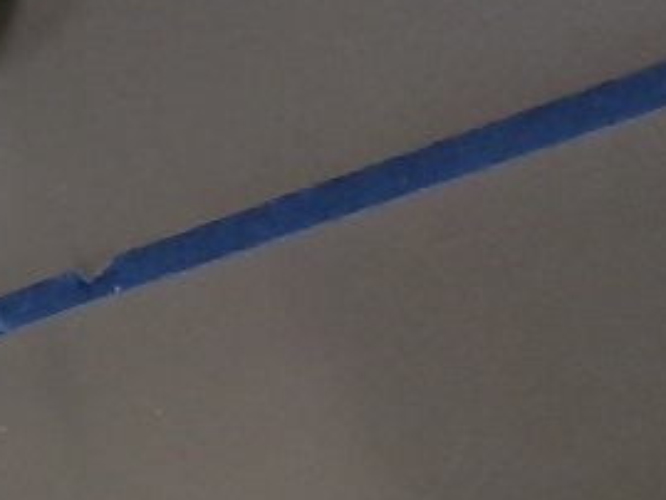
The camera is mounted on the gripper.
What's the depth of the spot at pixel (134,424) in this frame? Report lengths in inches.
11.8 in
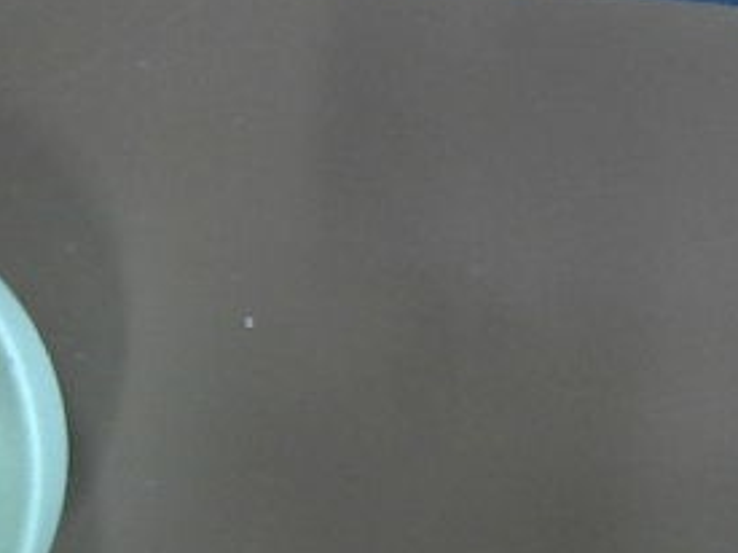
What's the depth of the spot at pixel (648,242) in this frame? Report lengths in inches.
12.1 in
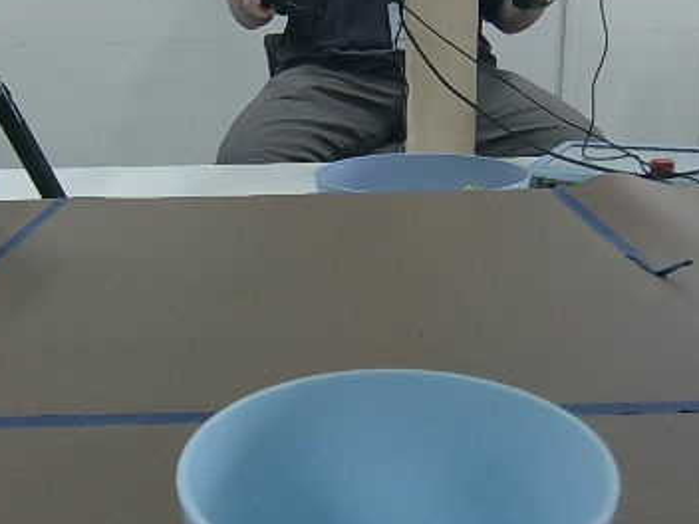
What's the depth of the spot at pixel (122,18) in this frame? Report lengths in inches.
97.4 in
